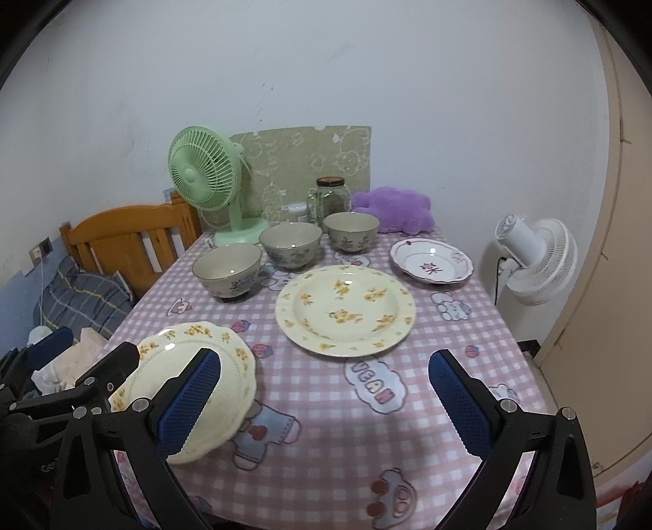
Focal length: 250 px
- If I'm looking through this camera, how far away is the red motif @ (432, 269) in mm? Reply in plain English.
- The depth is 480 mm.
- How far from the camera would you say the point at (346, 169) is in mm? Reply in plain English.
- It's roughly 651 mm from the lens.
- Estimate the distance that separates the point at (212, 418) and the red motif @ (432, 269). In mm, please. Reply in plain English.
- Approximately 461 mm.
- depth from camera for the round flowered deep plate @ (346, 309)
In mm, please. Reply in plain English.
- Roughly 390 mm.
